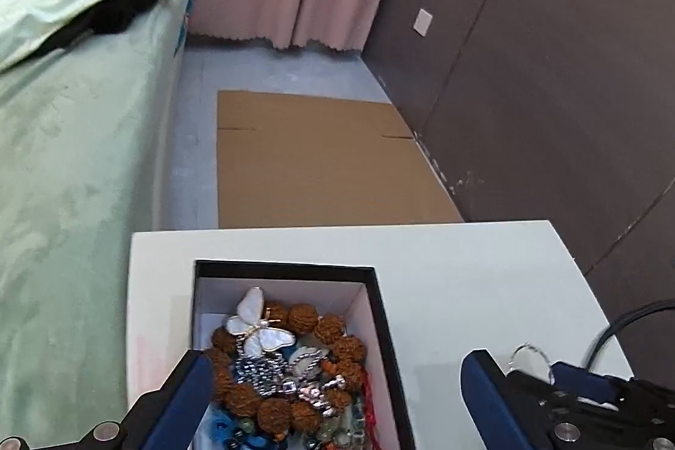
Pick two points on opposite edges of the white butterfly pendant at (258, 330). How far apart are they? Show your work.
Physical size ≈ 3.5 cm
Edge pixels: (239, 303), (274, 351)
Size in the image = sqrt((274 - 239)^2 + (351 - 303)^2) = 59 px
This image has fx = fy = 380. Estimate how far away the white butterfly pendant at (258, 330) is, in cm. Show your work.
Depth = focal length * physical size / size in the image = 380 * 3.5 / 59 = 22.5 cm
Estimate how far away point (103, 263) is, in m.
0.246
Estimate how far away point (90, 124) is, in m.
0.331
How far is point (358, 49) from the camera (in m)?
1.569
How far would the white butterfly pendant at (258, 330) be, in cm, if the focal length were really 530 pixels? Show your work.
Depth = focal length * physical size / size in the image = 530 * 3.5 / 59 = 31.4 cm
